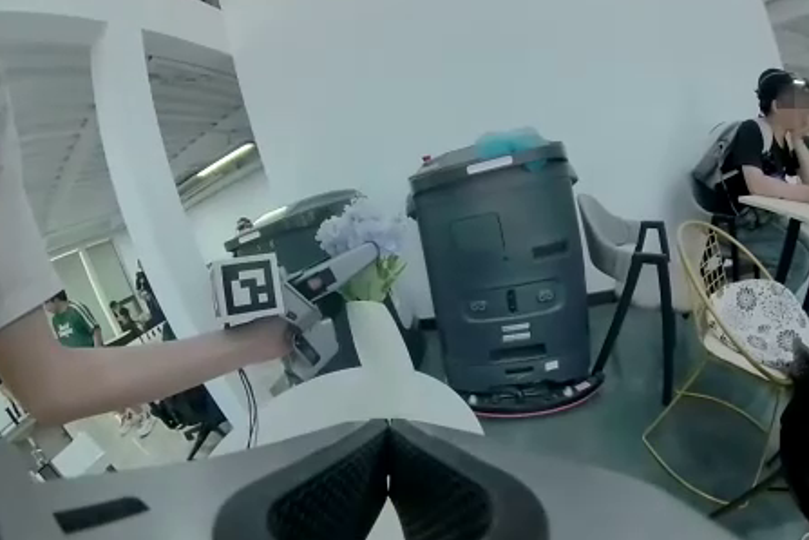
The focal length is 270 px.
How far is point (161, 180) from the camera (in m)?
1.059
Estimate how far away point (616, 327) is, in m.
0.884
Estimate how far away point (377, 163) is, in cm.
157.4
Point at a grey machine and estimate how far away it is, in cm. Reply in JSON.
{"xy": [502, 263], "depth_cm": 85.5}
